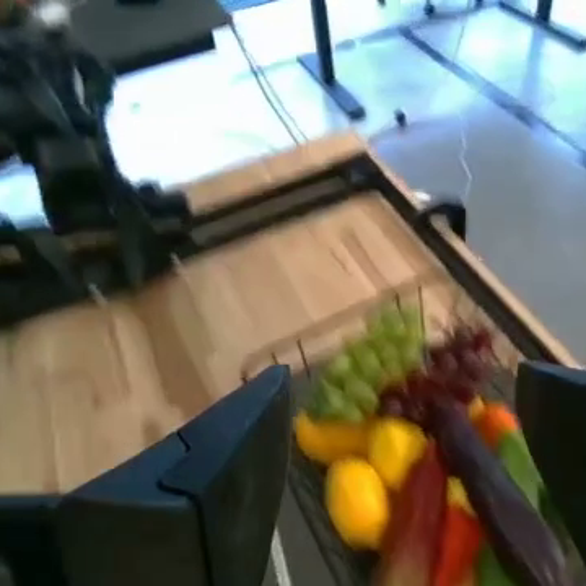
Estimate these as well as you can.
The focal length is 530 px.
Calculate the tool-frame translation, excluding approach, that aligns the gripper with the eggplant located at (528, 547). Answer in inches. It's 4.0 in to the right and 8.7 in down in the gripper's frame.
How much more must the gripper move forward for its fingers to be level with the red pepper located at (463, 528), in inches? Approximately 8.2 in.
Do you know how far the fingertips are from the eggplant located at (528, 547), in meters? Around 0.296 m, I'd say.
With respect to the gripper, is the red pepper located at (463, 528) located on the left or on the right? Right, I think.
